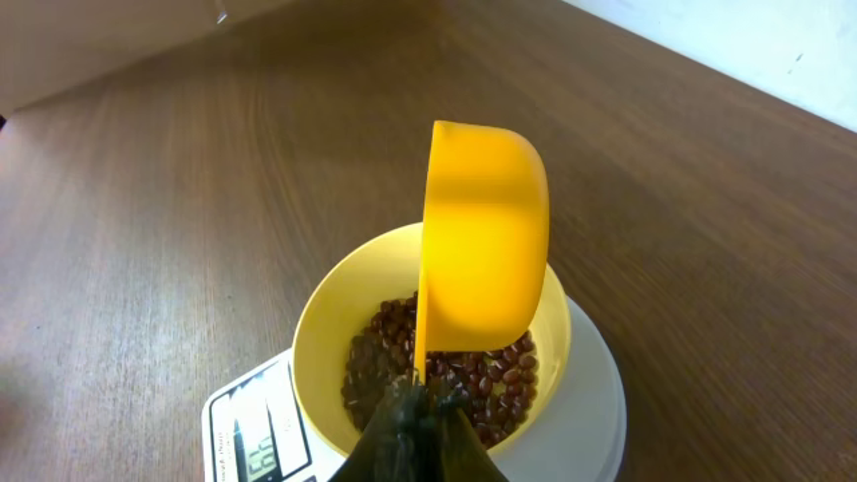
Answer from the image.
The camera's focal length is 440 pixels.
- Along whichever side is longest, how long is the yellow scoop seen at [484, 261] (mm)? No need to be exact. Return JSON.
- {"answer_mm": 54}
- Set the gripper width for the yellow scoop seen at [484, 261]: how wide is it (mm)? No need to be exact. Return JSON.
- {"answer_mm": 28}
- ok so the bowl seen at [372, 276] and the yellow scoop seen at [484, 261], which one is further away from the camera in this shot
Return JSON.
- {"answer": "bowl"}
